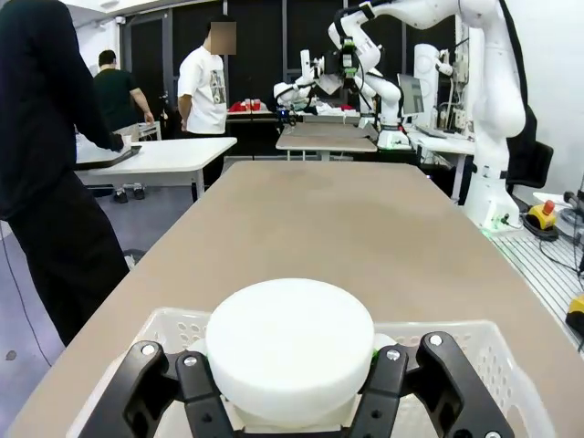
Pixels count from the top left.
In terms of distance to the camera, between the cap at <291, 339> and the point at <545, 125> the larger belongs to the point at <545, 125>.
The camera is separated from the point at <515, 230> by 83.3 centimeters.
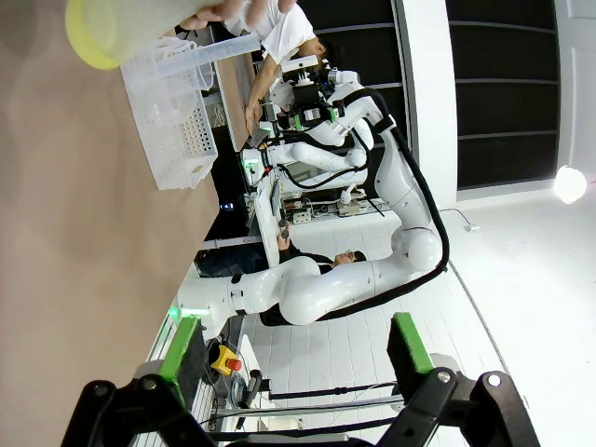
In terms of distance to the camera, between the point at <46, 40> and the point at <545, 14> the larger belongs to the point at <545, 14>.
The camera is separated from the point at <381, 321> by 307.1 centimeters.
